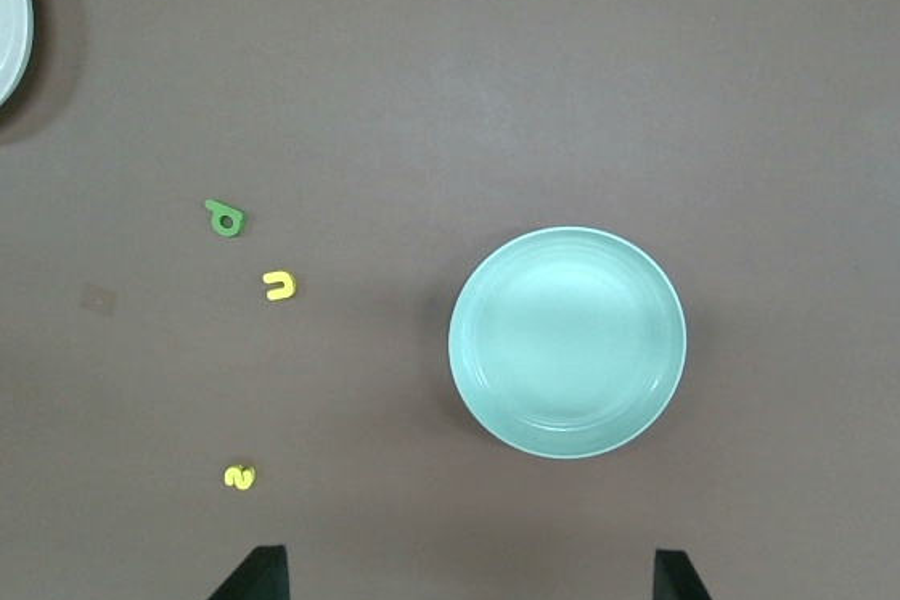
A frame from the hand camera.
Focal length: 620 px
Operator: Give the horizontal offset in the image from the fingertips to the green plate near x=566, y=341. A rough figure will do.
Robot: 56 mm right
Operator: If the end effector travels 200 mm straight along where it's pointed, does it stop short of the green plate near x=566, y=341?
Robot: Yes
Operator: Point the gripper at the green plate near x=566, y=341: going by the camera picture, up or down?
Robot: Up
